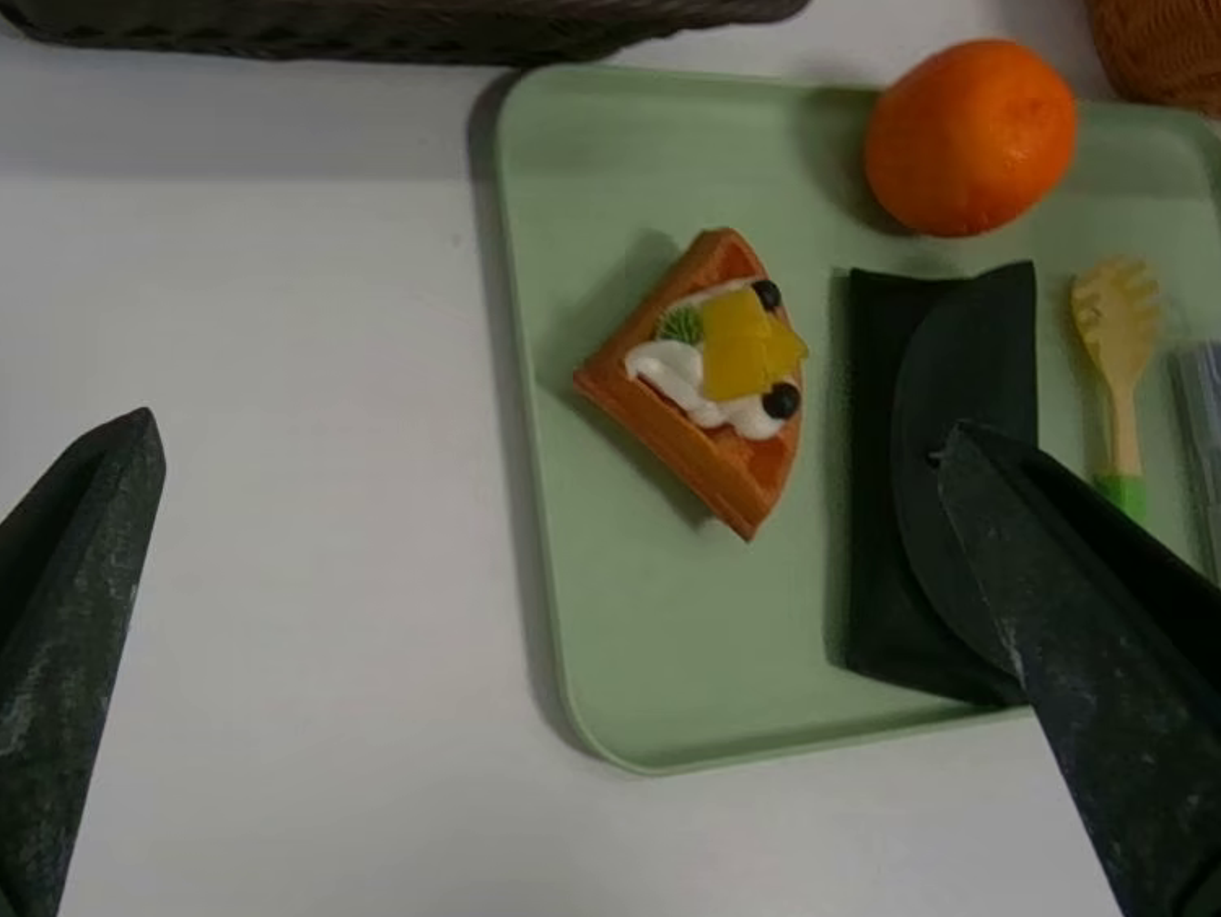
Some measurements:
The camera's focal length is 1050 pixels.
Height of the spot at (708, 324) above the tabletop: 2.0 inches.
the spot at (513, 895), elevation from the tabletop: 0.0 inches.
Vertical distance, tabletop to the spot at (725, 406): 1.8 inches.
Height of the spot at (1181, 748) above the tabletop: 11.2 inches.
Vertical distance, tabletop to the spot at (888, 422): 1.1 inches.
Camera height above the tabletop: 13.8 inches.
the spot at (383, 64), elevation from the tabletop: 0.0 inches.
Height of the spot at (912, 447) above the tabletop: 1.3 inches.
